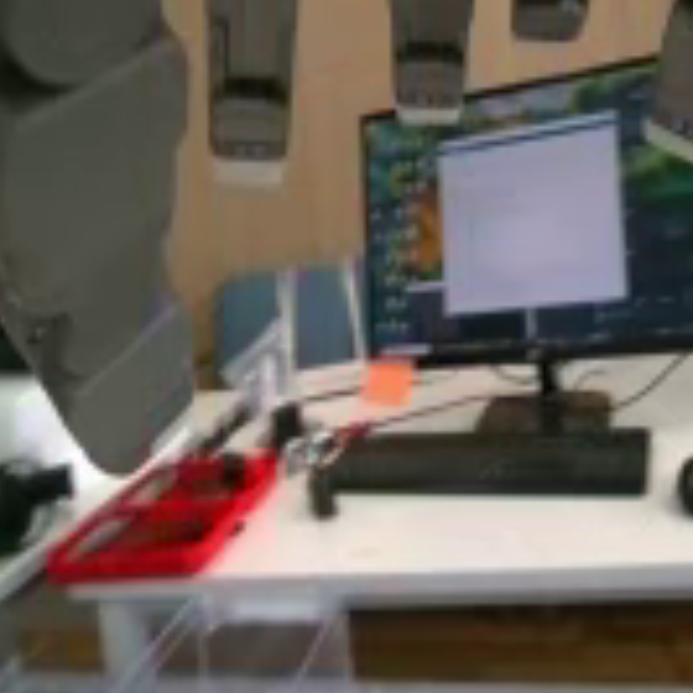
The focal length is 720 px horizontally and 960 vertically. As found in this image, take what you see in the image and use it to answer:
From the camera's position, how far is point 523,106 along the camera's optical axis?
3.296 feet

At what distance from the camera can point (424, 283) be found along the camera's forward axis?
1.086 m

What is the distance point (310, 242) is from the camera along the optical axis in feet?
8.681

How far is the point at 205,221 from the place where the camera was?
9.037 ft

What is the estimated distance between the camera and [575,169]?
3.221ft

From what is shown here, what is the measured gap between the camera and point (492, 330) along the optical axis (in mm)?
1048

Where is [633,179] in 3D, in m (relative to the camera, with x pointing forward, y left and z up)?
(0.952, -0.396, 0.173)

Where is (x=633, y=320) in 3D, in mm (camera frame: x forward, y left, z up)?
(967, -399, 27)

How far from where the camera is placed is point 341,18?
99.22 inches

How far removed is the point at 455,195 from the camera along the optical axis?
1.057 m

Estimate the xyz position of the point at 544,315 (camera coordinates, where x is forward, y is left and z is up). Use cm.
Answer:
(101.7, -28.7, 3.4)

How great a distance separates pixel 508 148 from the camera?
101.9 cm
